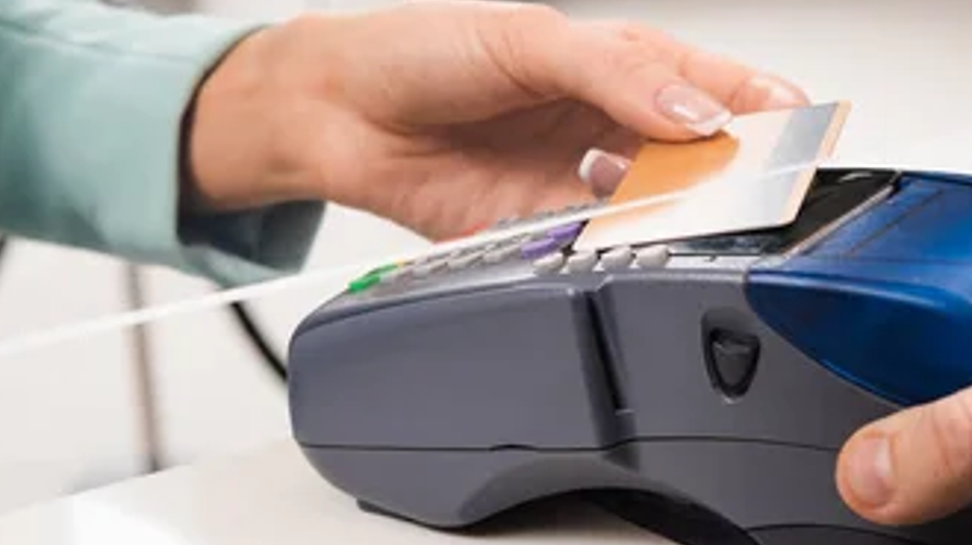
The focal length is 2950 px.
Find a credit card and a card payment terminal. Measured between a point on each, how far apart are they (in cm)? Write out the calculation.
Credit card: pixel (720, 181), depth: about 69.3 cm
Card payment terminal: pixel (731, 381), depth: about 64.4 cm
Offset across the image: about 4.6 cm
Depth offset = 69.3 - 64.4 = 4.9 cm
Straight-line distance = sqrt(offset across the image^2 + depth offset^2) = sqrt(4.6^2 + 4.9^2) = 6.7 cm
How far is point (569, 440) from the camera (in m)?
0.665
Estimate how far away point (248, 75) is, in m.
0.792
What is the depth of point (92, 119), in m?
0.834
